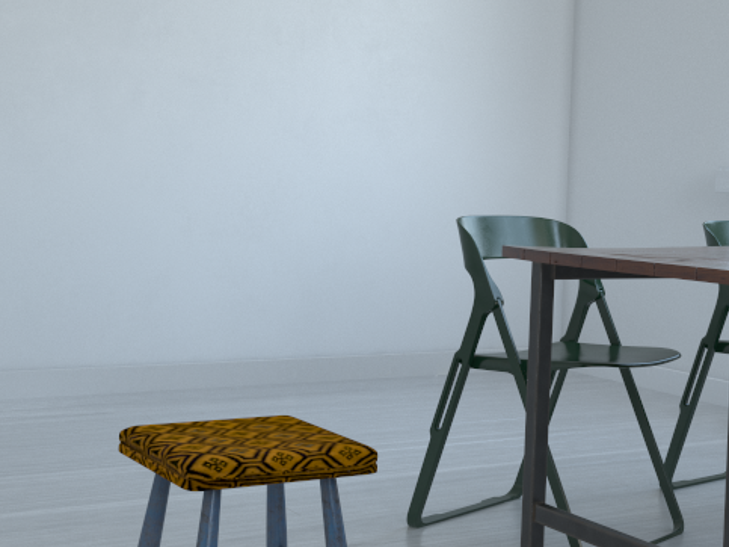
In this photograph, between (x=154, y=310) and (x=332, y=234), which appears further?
(x=332, y=234)

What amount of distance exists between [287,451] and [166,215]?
4159 millimetres

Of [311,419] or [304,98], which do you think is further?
[304,98]

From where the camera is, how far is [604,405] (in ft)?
21.9

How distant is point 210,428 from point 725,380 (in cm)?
445

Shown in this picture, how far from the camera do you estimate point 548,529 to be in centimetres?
431

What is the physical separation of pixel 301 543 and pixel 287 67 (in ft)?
11.3

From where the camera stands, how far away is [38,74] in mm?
6359

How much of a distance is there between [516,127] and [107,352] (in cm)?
268

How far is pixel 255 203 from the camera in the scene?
6.96 meters

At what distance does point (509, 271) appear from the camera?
306 inches

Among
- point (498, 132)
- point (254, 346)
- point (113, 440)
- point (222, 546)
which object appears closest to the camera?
point (222, 546)

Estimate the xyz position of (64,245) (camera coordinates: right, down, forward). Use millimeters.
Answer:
(-1421, -138, 6493)

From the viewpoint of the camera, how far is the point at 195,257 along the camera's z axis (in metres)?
6.82

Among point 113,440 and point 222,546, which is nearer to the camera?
point 222,546

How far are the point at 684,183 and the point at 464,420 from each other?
191 cm

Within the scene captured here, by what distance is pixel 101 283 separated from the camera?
21.7ft

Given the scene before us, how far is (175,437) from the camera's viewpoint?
9.21ft

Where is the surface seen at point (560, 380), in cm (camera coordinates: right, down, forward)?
(68, 37, 460)

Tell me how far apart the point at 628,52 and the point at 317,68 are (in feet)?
5.85

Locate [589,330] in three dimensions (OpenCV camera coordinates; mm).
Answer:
(1310, 330, 7758)

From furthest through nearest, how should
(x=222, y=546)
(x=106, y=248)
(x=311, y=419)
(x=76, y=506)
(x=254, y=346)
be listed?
(x=254, y=346)
(x=106, y=248)
(x=311, y=419)
(x=76, y=506)
(x=222, y=546)

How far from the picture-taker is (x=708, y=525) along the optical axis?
4406 millimetres
